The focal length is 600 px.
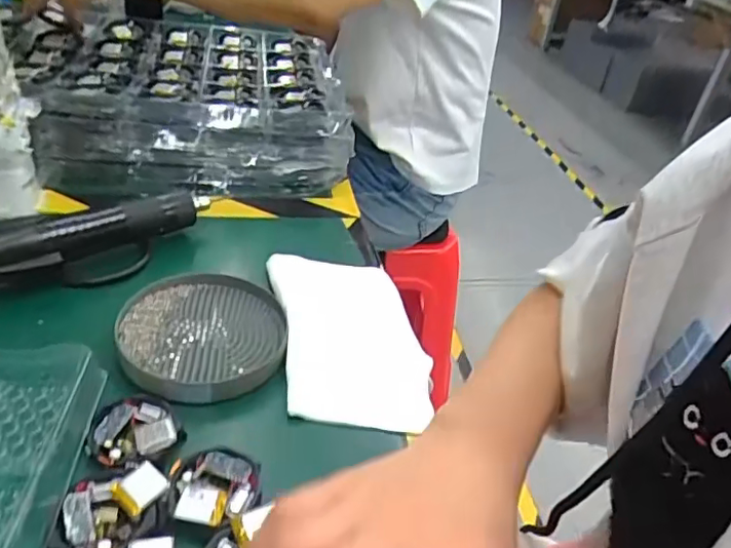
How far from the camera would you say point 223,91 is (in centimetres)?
64.2

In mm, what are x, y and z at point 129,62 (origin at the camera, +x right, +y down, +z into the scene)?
(-273, -245, 679)

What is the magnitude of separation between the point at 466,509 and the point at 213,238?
0.403 m

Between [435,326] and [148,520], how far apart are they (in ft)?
3.062

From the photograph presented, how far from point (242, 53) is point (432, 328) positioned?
2.164 ft

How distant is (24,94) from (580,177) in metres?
2.327

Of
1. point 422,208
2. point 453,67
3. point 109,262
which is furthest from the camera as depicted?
point 422,208

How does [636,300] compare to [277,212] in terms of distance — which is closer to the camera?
[636,300]

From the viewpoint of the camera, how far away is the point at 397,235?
3.349ft

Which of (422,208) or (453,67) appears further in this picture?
(422,208)

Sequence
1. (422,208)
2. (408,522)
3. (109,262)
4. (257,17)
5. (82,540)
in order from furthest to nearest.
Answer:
(422,208)
(257,17)
(109,262)
(82,540)
(408,522)

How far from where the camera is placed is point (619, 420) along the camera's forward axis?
0.874ft

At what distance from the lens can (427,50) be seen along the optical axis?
2.636 feet

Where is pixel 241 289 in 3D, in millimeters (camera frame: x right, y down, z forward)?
(-95, 12, 454)

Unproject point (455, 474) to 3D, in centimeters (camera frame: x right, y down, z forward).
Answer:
(3.9, 8.8, 26.5)

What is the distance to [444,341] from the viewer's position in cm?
121.2

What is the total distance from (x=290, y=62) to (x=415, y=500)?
24.84 inches

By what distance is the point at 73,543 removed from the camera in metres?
0.280

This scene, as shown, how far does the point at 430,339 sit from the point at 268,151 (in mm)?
702

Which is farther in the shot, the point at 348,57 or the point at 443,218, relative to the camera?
the point at 443,218

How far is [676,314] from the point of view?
250 mm

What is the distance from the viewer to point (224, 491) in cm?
32.0

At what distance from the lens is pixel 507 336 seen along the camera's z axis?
1.240 feet
